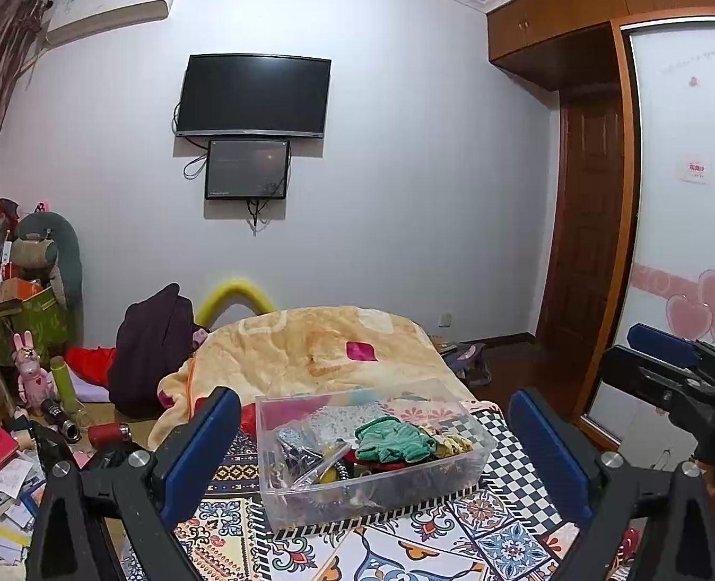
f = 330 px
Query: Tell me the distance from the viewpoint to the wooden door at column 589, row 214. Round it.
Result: Approximately 178 cm.
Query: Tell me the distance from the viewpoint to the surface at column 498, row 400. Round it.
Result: Approximately 161 cm.
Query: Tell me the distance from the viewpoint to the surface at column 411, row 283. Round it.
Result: Approximately 193 cm.
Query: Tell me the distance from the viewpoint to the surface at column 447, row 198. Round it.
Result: Approximately 186 cm.
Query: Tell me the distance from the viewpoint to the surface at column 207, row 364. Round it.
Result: Approximately 79 cm.
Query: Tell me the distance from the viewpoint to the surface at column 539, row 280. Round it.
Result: Approximately 228 cm.
